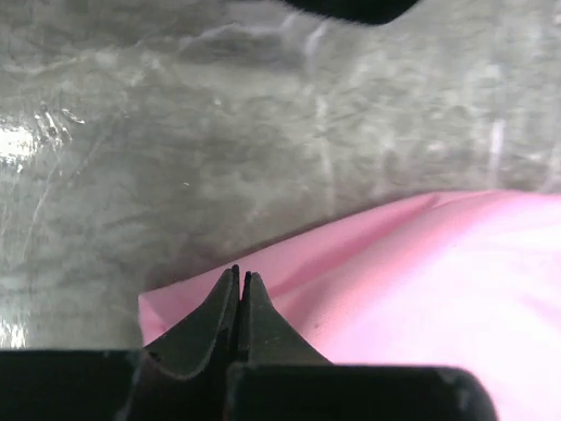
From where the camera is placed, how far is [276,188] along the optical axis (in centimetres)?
21.7

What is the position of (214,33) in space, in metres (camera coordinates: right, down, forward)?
(-0.030, -0.081, 0.196)

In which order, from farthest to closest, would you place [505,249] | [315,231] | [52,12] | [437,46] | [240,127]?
[505,249] → [437,46] → [315,231] → [240,127] → [52,12]

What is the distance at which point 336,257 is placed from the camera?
0.761 ft

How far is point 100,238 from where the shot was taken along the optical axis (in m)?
0.184

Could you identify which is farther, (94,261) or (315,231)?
(315,231)

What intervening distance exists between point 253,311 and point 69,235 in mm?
115

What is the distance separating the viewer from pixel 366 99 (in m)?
0.235

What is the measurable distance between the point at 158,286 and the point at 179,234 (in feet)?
0.087

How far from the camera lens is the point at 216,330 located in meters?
0.089

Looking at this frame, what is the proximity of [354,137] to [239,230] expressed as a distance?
8.1 centimetres

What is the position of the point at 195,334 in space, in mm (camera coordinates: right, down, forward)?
(-18, 26, 87)

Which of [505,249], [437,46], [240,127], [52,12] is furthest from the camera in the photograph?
[505,249]

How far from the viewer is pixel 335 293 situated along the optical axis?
0.227m

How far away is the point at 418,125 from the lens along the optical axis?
251mm

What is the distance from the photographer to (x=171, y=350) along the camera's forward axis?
77 mm

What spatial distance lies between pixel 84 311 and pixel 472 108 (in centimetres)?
24.6

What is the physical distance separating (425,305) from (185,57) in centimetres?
19.6

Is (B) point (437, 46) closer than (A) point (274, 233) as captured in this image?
No

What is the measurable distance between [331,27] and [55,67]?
0.132 m

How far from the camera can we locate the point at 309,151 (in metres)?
0.223

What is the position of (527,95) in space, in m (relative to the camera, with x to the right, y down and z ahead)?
(0.162, -0.075, 0.287)
